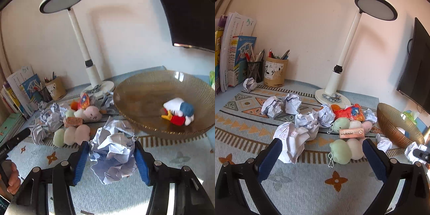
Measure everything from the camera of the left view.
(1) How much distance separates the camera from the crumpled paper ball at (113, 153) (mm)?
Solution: 99 millimetres
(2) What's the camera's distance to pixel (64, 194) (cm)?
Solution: 4.0 centimetres
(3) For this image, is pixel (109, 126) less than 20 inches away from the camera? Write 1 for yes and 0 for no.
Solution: 1
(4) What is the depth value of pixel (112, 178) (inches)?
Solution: 3.7 inches
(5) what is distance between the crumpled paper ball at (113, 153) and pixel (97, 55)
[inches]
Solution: 18.7 inches
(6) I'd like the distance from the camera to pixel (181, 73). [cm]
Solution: 25.3 centimetres
